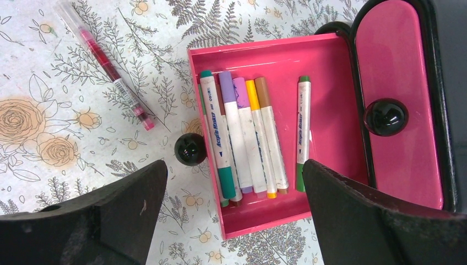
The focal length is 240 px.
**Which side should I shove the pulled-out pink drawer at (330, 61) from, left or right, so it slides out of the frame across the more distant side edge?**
Right

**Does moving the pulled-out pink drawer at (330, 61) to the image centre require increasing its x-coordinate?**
No

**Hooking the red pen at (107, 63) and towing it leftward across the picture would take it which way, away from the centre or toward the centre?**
Away from the centre

